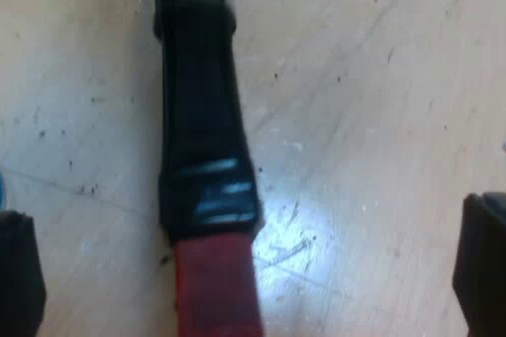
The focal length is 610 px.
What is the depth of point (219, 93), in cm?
16.1
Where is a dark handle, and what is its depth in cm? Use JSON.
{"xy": [207, 181], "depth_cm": 15.1}
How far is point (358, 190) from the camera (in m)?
0.257
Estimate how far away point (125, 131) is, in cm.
26.0
